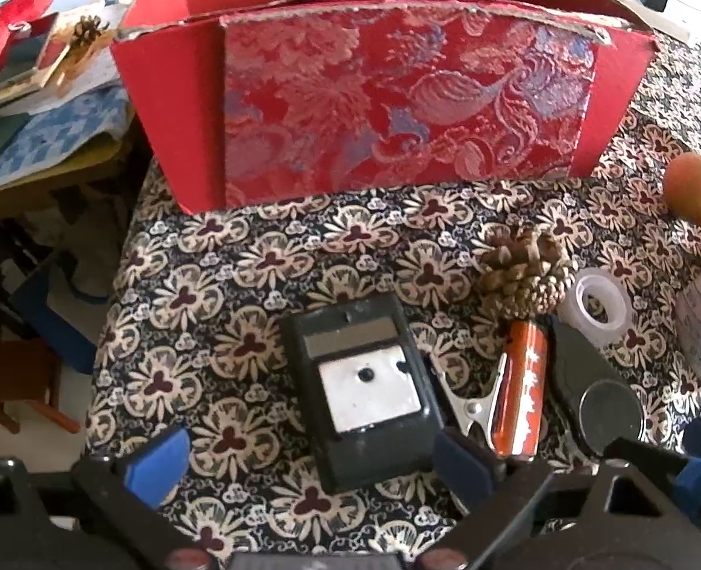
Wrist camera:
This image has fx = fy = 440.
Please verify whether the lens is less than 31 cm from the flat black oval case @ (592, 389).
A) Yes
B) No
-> A) Yes
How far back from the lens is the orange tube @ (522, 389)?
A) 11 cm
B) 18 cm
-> B) 18 cm
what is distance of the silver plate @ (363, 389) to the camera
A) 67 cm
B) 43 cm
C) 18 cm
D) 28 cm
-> C) 18 cm
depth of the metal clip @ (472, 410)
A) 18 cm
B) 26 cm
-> A) 18 cm
